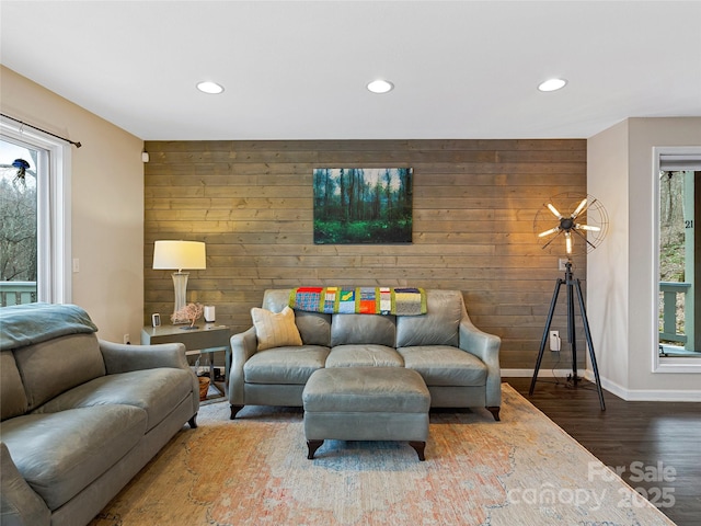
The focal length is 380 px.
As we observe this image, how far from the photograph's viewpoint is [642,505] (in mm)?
1903

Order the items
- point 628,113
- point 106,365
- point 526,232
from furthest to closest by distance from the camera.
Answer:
point 526,232 → point 628,113 → point 106,365

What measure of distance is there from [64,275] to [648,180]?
494 cm

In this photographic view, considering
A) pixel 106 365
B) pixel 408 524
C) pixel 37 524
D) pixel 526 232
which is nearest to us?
pixel 37 524

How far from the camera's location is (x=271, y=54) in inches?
90.4

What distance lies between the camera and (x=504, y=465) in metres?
2.27

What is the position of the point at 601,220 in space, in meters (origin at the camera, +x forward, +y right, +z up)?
(3.67, 2.44, 0.41)

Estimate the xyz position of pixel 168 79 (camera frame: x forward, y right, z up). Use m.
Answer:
(2.61, -1.26, 1.27)

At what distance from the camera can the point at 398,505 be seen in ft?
6.23

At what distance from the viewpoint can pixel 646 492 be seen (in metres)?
2.01

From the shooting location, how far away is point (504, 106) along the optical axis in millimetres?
3096

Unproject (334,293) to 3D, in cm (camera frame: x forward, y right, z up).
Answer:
(363, -15, -29)

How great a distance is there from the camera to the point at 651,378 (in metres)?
3.35

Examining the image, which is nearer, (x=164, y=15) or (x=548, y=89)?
(x=164, y=15)

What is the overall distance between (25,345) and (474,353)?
3.04m

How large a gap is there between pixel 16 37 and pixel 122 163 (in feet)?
5.23

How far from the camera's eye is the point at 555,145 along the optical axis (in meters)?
3.89

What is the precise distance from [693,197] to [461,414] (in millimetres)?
2976

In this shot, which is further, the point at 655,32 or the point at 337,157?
the point at 337,157

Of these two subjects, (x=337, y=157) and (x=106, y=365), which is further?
(x=337, y=157)

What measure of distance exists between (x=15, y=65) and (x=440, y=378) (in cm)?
358

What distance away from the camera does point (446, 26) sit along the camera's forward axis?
2.01 m

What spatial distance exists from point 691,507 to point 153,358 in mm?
3227
